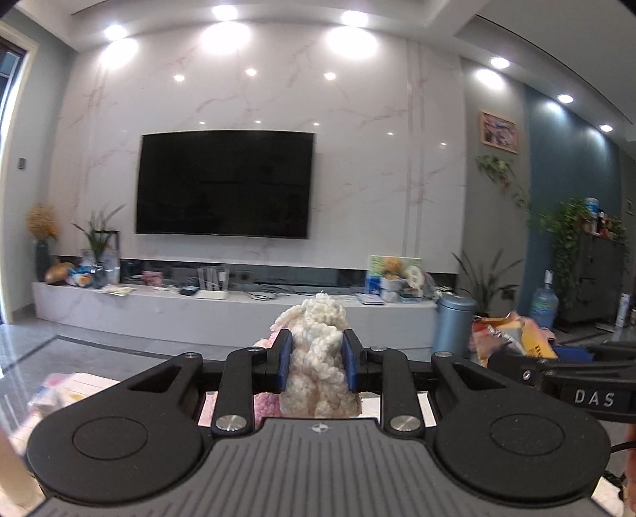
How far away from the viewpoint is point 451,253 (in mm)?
2082

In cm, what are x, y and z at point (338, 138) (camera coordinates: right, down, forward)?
(12.8, -84.8, 185.7)

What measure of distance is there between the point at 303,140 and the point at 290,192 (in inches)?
13.52

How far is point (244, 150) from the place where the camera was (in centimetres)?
171.3

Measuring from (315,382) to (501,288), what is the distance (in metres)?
2.585

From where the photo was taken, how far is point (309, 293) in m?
2.004

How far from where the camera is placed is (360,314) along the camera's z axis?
5.978 feet

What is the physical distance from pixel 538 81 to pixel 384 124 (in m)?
1.747

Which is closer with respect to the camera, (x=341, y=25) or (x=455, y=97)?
(x=341, y=25)

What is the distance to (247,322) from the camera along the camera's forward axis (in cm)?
175.1

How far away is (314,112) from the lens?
5.935 feet

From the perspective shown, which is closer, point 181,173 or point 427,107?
point 181,173

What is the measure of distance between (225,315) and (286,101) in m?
1.442

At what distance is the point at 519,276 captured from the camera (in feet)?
7.213

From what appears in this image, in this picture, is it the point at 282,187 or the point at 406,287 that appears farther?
the point at 406,287

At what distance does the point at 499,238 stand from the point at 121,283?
294.0 cm

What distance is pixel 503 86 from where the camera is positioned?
1.898 metres

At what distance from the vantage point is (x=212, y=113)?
1729mm

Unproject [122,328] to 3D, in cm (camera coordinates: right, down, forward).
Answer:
(-132.6, 41.6, 165.8)

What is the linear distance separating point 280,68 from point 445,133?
128.2 centimetres

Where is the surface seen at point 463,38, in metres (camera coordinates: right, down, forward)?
(1.102, -1.744, 1.569)
